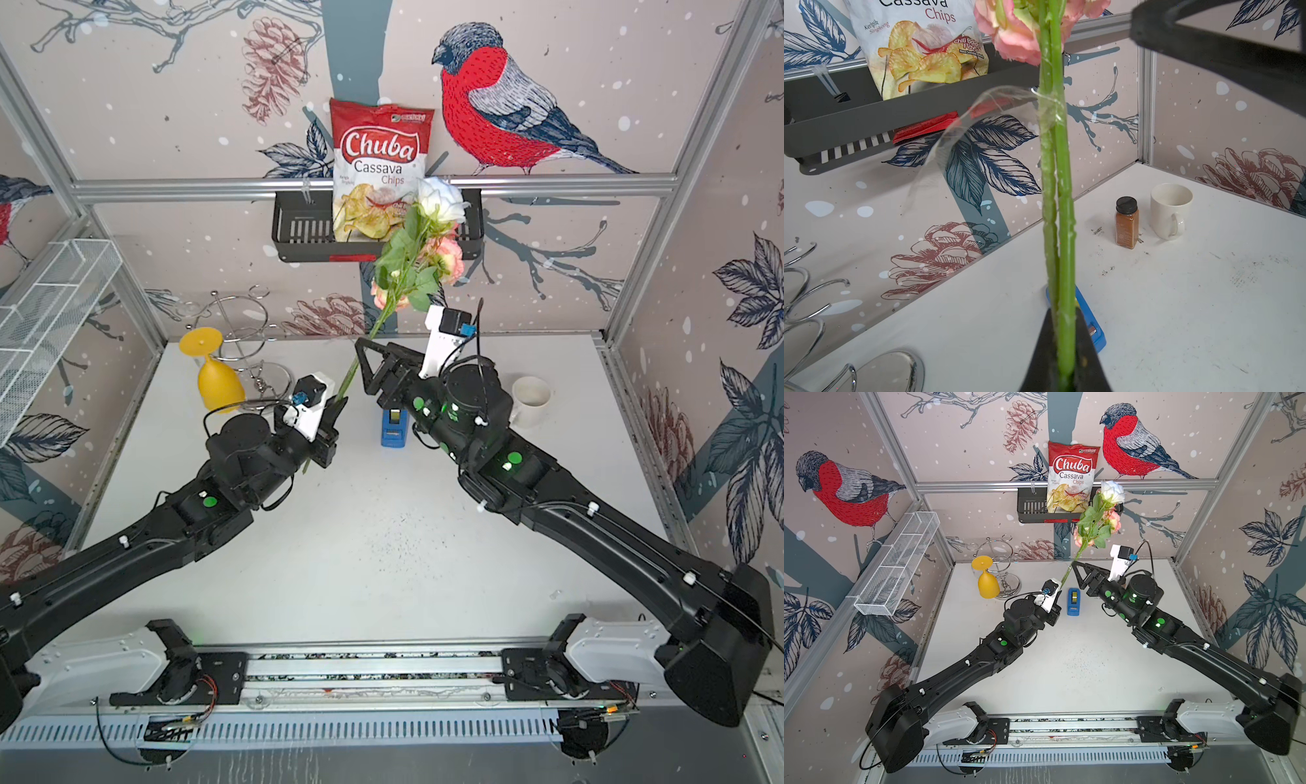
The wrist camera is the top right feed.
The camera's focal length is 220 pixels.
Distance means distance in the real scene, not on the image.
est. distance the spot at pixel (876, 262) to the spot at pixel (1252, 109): 92 cm
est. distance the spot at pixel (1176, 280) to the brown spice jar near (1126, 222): 13 cm
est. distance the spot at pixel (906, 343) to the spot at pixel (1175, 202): 61 cm
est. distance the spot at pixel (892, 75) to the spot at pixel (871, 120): 8 cm
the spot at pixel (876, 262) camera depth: 50 cm
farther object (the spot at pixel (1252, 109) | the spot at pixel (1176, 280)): the spot at pixel (1252, 109)
